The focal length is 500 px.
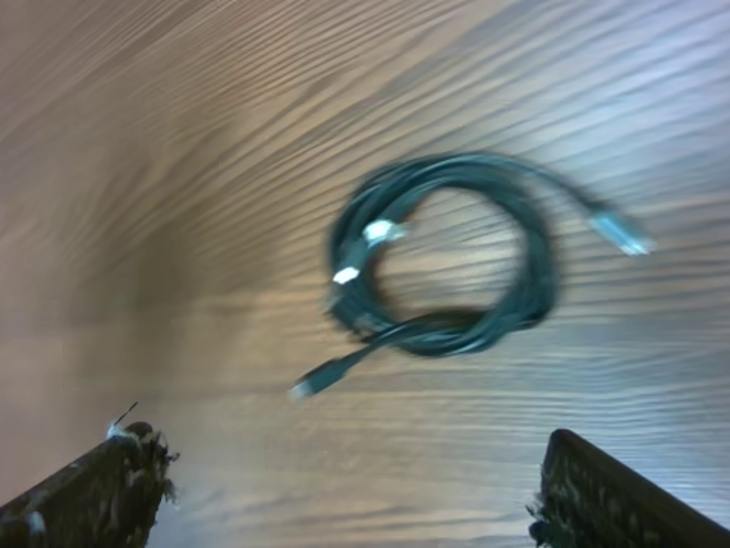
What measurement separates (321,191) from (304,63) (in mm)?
81

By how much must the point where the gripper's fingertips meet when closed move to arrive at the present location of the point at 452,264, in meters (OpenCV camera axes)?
(0.052, -0.040, 0.192)

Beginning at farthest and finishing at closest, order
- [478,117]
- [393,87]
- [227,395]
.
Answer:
[227,395], [393,87], [478,117]

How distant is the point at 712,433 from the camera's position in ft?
0.774

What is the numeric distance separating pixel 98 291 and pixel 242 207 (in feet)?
0.681

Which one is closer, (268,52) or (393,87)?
(393,87)

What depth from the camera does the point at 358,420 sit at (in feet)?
1.112

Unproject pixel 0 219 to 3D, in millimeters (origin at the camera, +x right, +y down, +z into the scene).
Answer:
(-402, -60, 535)

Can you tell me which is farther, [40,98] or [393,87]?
[40,98]

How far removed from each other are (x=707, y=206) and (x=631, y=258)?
1.51 inches

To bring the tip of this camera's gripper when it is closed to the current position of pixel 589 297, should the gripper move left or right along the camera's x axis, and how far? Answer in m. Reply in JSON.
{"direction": "right", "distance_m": 0.116}

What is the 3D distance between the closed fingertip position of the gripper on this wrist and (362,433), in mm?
255

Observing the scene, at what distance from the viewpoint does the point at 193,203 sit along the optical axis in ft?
1.254

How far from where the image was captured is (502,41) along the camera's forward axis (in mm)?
253

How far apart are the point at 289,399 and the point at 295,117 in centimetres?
20.1

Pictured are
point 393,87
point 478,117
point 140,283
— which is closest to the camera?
point 478,117

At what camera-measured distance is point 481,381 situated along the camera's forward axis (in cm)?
29.0

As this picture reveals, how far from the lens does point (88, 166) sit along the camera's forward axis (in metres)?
0.441

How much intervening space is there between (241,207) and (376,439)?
7.44 inches

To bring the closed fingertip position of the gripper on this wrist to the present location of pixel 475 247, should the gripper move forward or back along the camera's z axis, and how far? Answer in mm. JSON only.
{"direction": "forward", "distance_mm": 184}

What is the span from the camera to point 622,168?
23.6 cm

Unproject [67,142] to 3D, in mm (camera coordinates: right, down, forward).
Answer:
(-276, -122, 452)

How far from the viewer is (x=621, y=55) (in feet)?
0.751

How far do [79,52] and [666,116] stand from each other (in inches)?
17.72

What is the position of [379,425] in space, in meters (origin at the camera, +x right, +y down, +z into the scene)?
(0.010, 0.101, 0.331)

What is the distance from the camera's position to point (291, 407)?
1.205 feet

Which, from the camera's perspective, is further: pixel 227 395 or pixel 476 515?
pixel 227 395
